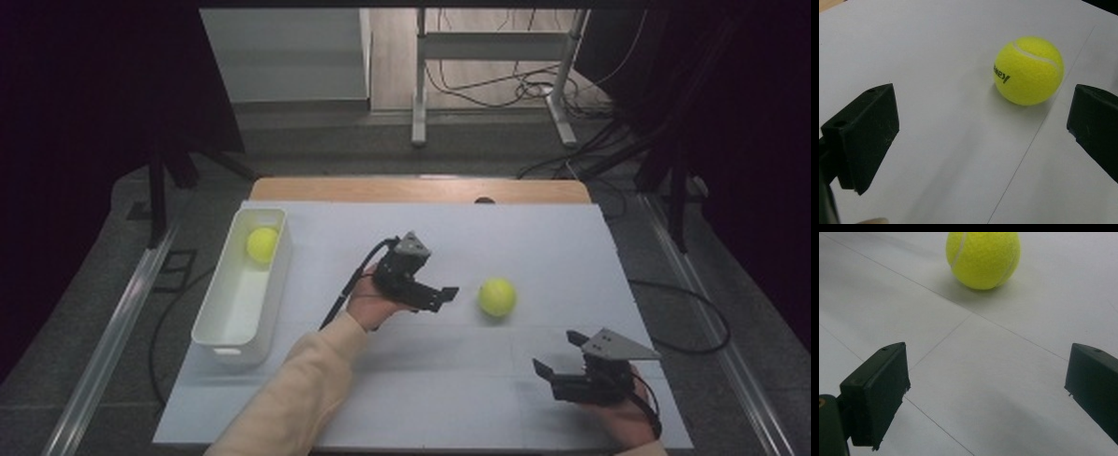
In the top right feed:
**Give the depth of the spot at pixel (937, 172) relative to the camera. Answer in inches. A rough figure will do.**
7 in.

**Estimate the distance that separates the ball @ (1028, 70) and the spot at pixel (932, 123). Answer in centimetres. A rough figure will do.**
10 cm.

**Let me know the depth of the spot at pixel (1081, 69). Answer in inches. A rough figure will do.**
10 in.

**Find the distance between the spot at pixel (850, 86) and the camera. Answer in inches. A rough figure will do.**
8 in.

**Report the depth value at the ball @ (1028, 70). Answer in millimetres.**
171 mm.

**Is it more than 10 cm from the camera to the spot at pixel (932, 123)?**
Yes.

